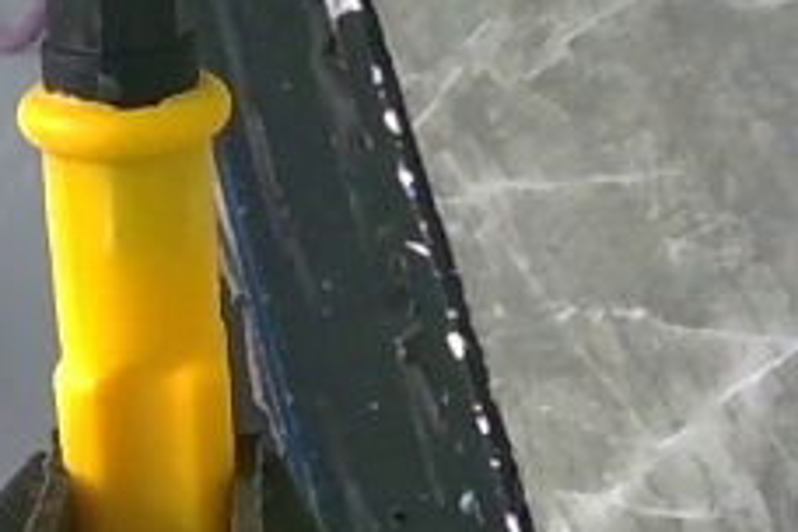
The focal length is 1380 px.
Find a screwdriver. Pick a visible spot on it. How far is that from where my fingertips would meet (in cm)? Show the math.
Where the fingertips would meet: at (159, 485), depth ≈ 14.9 cm
Screwdriver: at (124, 113), depth ≈ 11.8 cm
Forward = object depth - fingertip depth = 11.8 - 14.9 = -3.1 cm
Right of the fingertips ≈ -0.2 cm
Down from the fingertips ≈ -3.6 cm
Distance = sqrt(forward^2 + right^2 + down^2) = sqrt((-3.1)^2 + (-0.2)^2 + (-3.6)^2) = 4.8 cm
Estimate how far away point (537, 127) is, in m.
0.264
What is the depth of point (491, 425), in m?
0.277
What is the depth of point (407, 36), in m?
0.295
